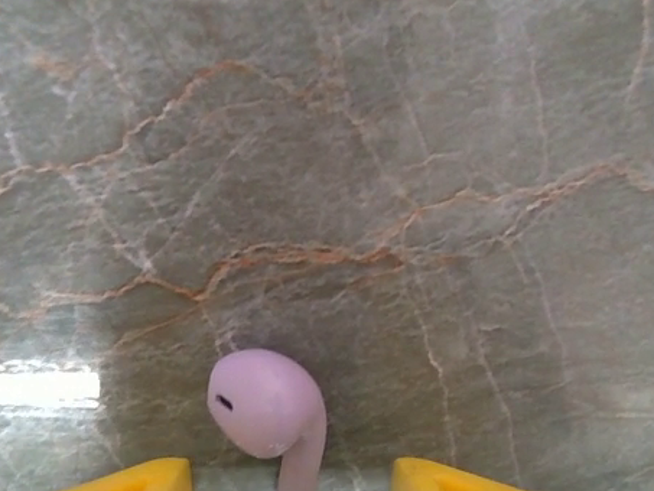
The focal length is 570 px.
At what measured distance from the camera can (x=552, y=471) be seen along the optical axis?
96mm

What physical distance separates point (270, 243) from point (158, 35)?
0.032 meters

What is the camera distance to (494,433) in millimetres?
94

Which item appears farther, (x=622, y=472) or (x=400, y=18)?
(x=622, y=472)

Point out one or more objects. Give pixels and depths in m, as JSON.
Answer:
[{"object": "lilac earbud", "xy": [263, 403], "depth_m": 0.081}]

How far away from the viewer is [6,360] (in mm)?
85

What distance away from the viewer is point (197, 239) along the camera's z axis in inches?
3.22

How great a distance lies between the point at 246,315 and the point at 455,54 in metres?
0.047

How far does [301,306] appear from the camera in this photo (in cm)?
8.6

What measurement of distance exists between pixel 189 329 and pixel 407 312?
0.110 ft

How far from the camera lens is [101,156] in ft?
0.255

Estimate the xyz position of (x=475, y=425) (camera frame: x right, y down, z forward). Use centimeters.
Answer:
(2.4, 3.0, 9.3)

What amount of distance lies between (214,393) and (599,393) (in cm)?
6.2

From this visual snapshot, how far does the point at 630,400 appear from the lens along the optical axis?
0.307 ft

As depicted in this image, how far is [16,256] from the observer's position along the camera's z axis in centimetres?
8.1

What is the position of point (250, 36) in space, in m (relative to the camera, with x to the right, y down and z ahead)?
(-0.010, -0.027, 0.075)
